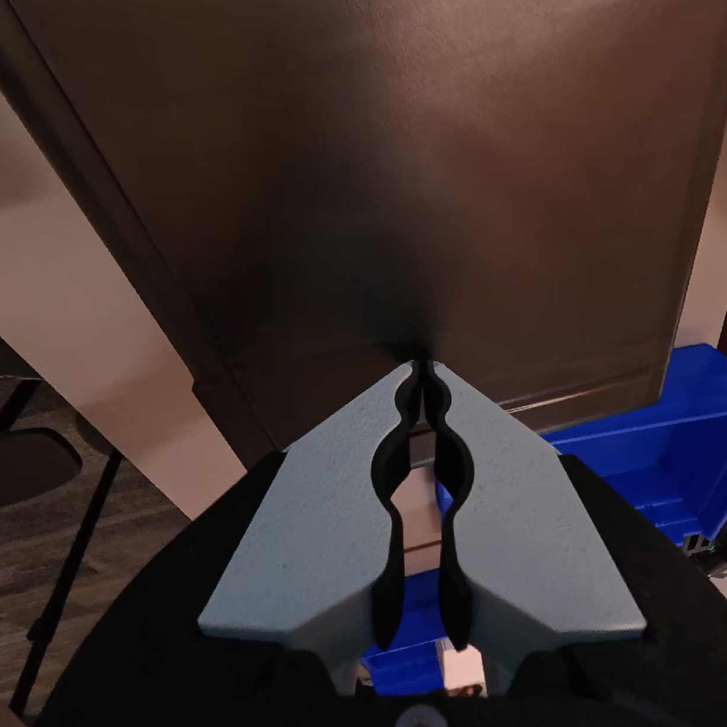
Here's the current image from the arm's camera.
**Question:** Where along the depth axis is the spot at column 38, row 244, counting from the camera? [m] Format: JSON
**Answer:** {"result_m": 0.351}

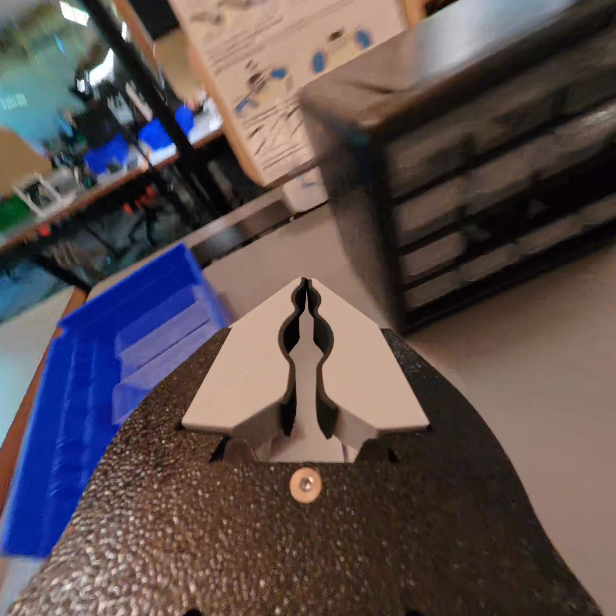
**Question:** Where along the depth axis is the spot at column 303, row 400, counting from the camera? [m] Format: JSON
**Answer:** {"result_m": 0.283}

